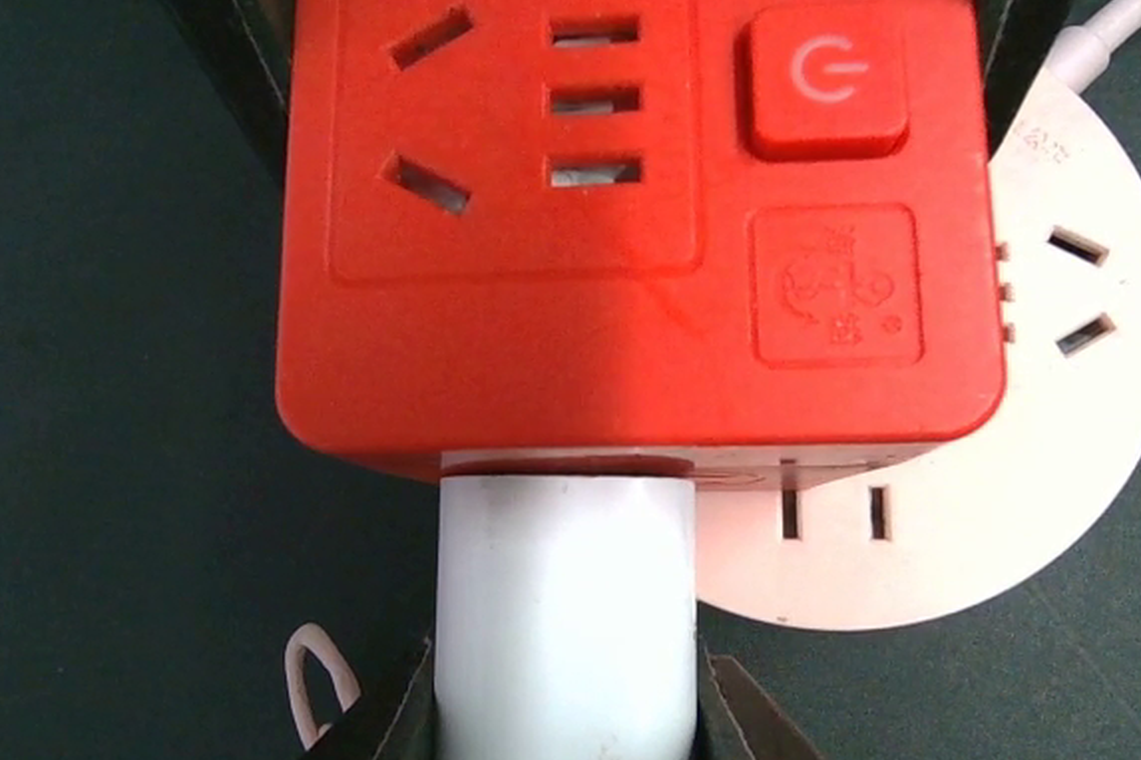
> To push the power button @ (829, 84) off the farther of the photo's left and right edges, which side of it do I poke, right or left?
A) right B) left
A
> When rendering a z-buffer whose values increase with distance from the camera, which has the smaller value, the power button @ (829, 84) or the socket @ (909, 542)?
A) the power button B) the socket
A
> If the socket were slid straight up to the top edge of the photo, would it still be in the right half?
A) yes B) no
A
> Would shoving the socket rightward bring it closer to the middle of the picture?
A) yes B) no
B
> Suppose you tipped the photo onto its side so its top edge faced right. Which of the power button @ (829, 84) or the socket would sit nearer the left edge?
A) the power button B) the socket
B
